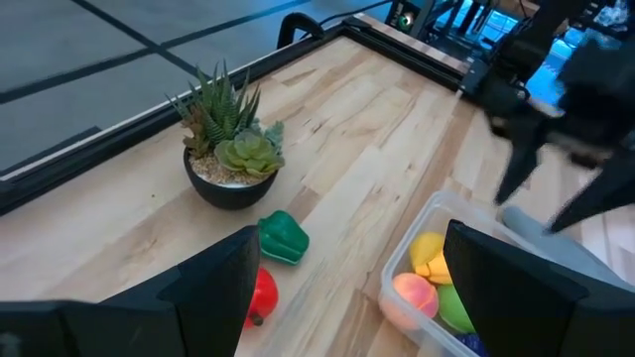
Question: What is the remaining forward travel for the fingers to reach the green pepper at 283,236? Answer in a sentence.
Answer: Along the gripper's pointing direction, the green pepper at 283,236 lies ahead of the fingertips by 18.6 cm.

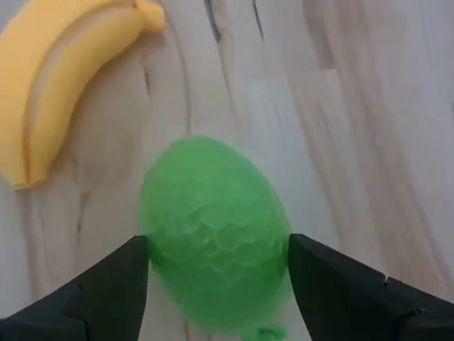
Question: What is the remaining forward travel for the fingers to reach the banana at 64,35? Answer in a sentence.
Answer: Along the gripper's pointing direction, the banana at 64,35 lies ahead of the fingertips by 4.2 cm.

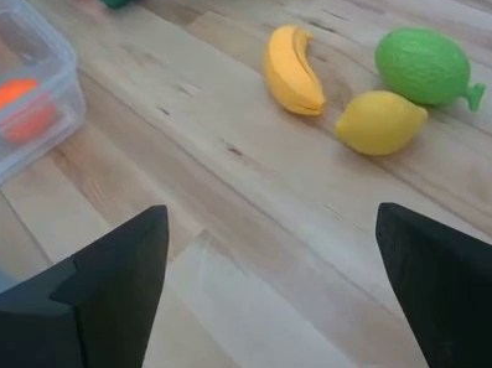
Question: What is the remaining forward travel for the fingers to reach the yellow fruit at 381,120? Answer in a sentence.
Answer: Along the gripper's pointing direction, the yellow fruit at 381,120 lies ahead of the fingertips by 15.6 cm.

